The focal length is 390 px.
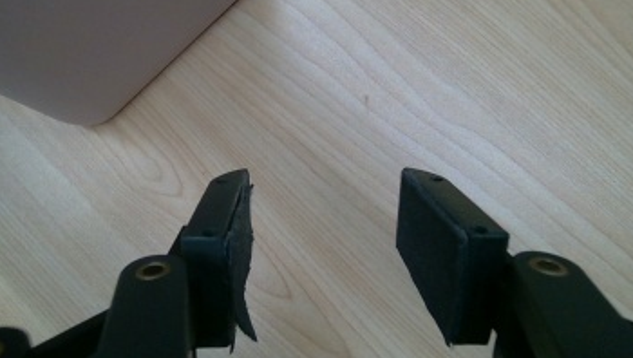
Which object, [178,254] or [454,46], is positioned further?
[454,46]

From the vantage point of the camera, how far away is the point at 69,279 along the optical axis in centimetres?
19.4

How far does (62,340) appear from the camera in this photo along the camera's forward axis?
0.059 m

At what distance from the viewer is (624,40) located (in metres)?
0.221

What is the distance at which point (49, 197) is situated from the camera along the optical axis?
199mm

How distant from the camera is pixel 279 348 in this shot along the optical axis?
0.193 metres

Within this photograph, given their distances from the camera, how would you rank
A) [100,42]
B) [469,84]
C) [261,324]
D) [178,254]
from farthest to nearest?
[469,84], [261,324], [100,42], [178,254]

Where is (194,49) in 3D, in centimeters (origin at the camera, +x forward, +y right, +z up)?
(21.2, -6.8, 7.2)

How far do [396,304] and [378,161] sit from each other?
0.236 feet

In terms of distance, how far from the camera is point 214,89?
0.209m

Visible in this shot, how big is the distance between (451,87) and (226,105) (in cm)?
12.1

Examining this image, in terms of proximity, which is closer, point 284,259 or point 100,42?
point 100,42

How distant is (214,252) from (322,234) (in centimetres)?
13.3

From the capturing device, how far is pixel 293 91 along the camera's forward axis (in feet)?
0.691

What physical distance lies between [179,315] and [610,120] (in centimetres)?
24.0

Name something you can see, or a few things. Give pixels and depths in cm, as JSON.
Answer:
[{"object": "pink box", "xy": [73, 28], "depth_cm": 13.5}]

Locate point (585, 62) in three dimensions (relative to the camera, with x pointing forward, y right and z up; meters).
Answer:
(0.218, 0.144, 0.063)

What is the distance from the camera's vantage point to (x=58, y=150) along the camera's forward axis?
0.202m
